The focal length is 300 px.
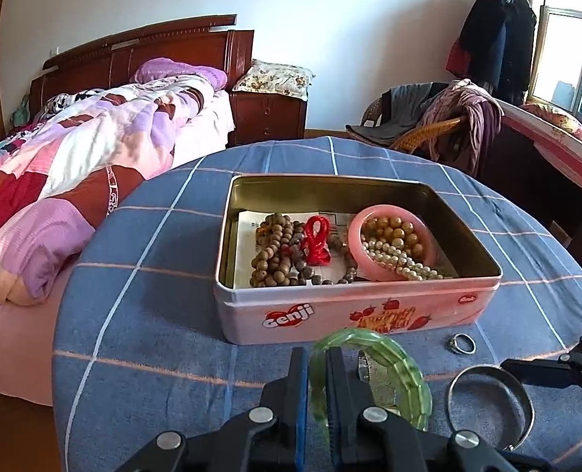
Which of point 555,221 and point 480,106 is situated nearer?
point 480,106

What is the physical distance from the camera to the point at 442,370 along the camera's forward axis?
0.527ft

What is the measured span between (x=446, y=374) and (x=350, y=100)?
2468 millimetres

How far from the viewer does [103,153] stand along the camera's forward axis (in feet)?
2.056

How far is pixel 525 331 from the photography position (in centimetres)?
18.4

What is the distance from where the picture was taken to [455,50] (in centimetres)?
167.1

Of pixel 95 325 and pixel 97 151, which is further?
pixel 97 151

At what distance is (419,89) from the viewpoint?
4.251 ft

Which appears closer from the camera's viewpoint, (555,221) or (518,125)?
(518,125)

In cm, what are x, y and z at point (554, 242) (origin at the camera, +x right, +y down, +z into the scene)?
(36.3, -0.8, 29.7)

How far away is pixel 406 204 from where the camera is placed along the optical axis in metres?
0.299

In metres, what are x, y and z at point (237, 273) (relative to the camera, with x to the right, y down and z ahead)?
(-0.041, 0.027, 0.221)

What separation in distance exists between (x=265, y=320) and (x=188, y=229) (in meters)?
0.141

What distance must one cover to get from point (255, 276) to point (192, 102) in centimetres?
125.9

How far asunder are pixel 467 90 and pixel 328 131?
61.74 inches

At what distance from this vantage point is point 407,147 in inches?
41.97

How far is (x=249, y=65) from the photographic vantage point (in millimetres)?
1865
